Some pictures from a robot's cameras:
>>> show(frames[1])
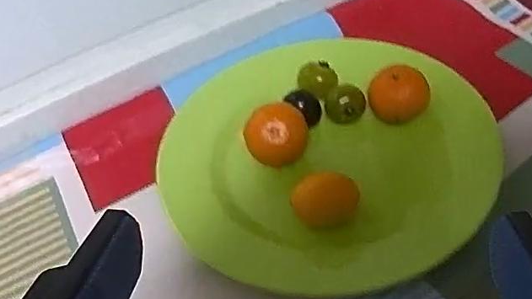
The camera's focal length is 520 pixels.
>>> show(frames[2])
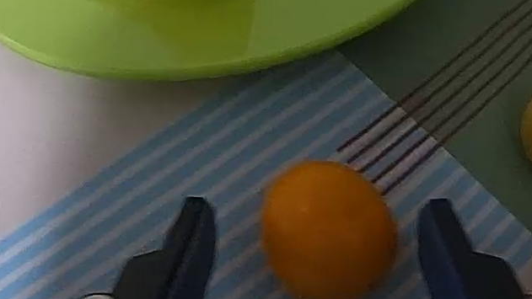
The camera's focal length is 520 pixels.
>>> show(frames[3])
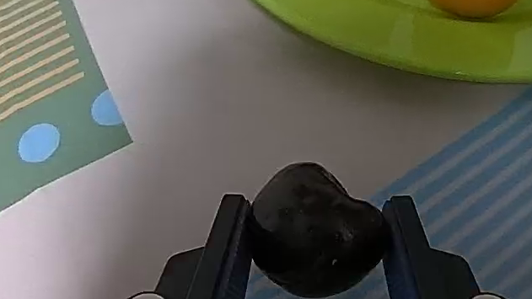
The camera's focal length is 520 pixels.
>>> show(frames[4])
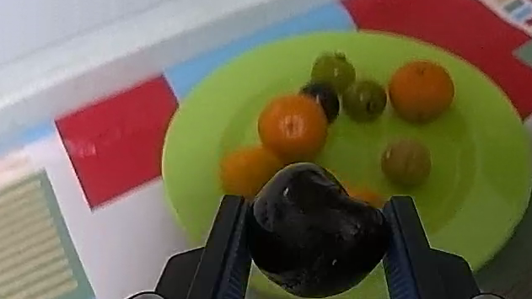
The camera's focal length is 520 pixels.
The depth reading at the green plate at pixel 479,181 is 283 millimetres.
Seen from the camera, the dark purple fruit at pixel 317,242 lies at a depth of 99 millimetres.
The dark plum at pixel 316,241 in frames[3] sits 99 millimetres from the camera.
